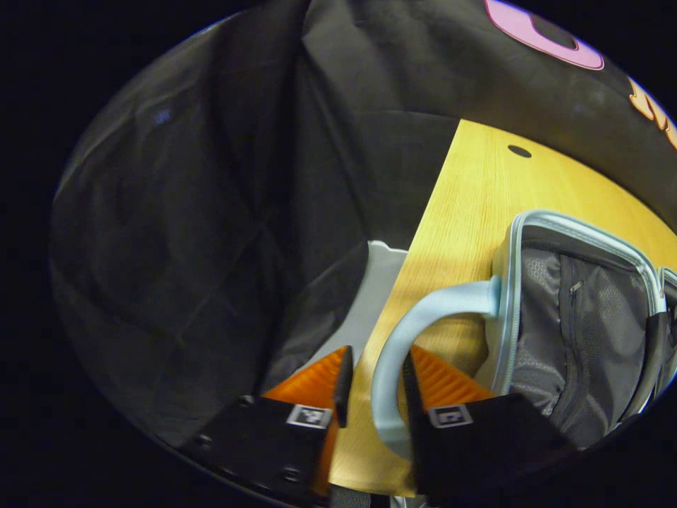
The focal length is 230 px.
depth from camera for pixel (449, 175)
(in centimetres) 27.7 cm
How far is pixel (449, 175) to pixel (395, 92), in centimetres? 32.8 cm
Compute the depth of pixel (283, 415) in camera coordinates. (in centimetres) 6.1 cm
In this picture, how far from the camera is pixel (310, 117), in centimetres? 48.3 cm
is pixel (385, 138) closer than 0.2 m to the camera no
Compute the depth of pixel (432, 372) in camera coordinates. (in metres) 0.093 m
